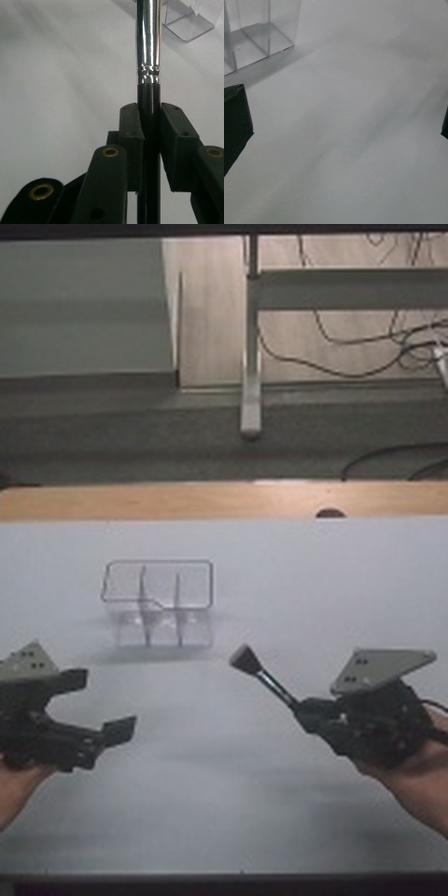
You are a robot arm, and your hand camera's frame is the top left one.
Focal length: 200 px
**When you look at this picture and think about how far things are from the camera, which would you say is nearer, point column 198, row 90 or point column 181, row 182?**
Point column 181, row 182.

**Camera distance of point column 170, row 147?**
Around 3.1 inches.

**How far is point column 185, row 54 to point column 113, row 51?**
Around 3.7 inches.

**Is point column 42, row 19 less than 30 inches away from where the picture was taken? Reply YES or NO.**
YES.

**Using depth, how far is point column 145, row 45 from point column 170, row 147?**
Around 1.9 inches.

